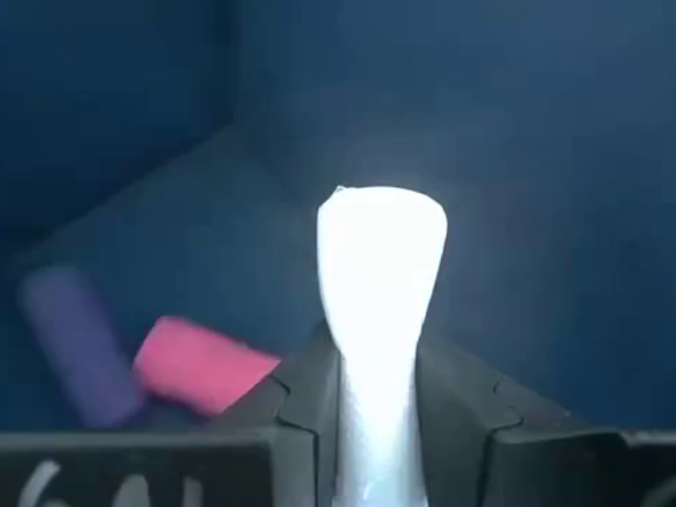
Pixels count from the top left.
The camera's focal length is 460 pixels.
From this vantage point, how far off is the purple roll at pixel (85, 345) in meters? Tell me briefly.
0.268 metres from the camera.
In this image, which is closer: the surface at (161, 182) or the white packet at pixel (380, 268)? Tell me briefly.
The white packet at pixel (380, 268), it seems.
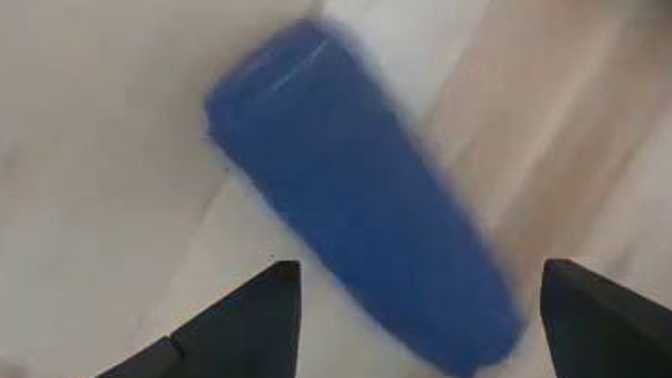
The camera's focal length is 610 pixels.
From this vantage point, how far off is the surface at (49, 244) in meters? Tell me briefly.
0.161 metres from the camera.
In this image, which is closer: the navy roll at pixel (363, 220) or the surface at (600, 185)? Tell me briefly.
The navy roll at pixel (363, 220), it seems.
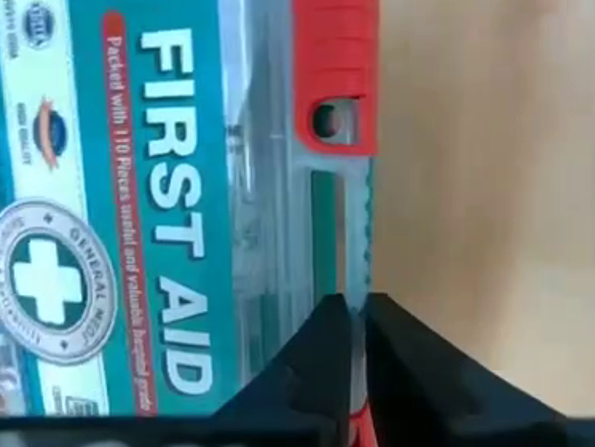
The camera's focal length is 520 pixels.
From this vantage point, how far off is the teal first-aid box at pixel (88, 209) in meters? Tell me briefly.
0.108 metres from the camera.
In this image, which is closer: the surface at (538, 267) or the surface at (206, 146)? Tell me briefly.
The surface at (206, 146), it seems.
